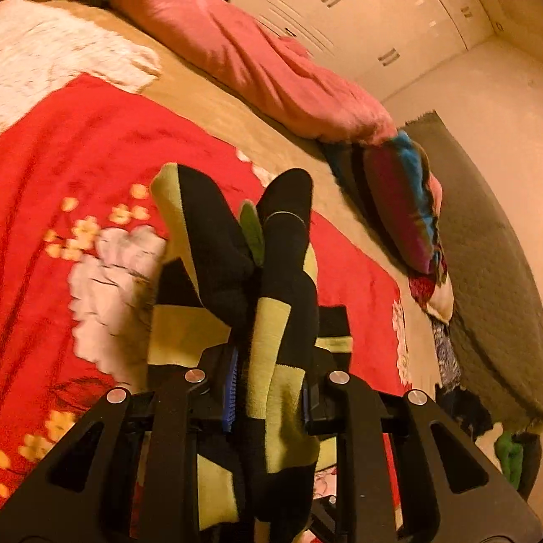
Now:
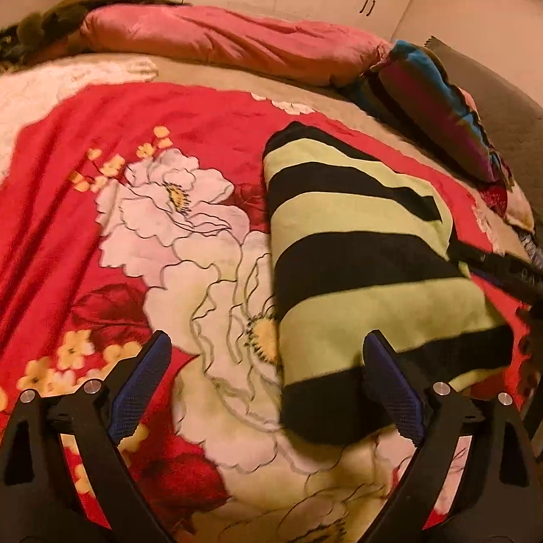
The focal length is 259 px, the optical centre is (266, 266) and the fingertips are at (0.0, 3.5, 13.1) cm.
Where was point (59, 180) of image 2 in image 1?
[32, 235]
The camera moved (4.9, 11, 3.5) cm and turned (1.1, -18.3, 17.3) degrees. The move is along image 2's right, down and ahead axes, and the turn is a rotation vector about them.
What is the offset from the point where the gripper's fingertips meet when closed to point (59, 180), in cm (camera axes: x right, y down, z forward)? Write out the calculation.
Same point in image 1: (32, 235)
Lens distortion: too large to triangulate
Estimated depth ~ 17.3 cm
Right of the camera ~ -19.3 cm
Down from the camera ~ -8.0 cm
Offset = (right, down, depth) - fingertips = (-19.3, -8.0, 17.3) - (0.0, 3.5, 13.1) = (-19.3, -11.5, 4.2) cm
Between the fingers? no
